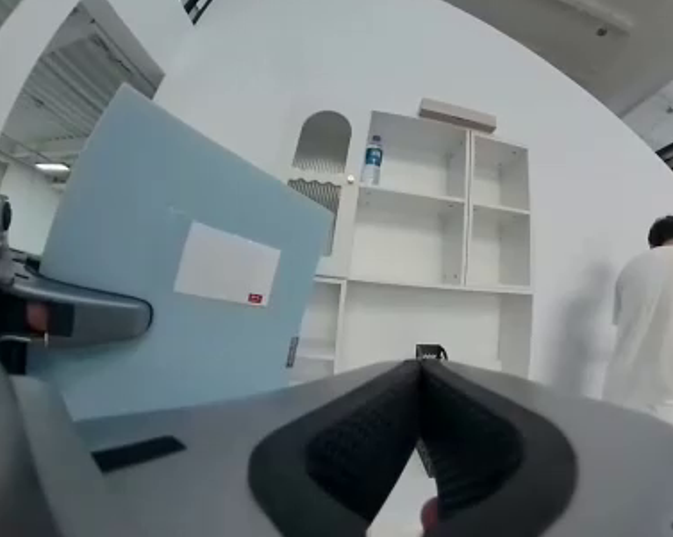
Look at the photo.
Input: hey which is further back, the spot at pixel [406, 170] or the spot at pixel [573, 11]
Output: the spot at pixel [573, 11]
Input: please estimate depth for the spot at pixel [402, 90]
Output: 114.3 cm
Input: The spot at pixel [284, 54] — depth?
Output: 123.8 cm
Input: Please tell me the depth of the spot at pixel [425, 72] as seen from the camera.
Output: 114.0 cm
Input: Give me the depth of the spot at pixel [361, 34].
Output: 119.7 cm
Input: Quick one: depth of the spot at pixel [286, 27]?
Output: 126.4 cm
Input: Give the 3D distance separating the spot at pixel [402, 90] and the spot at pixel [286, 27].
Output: 82.9 cm
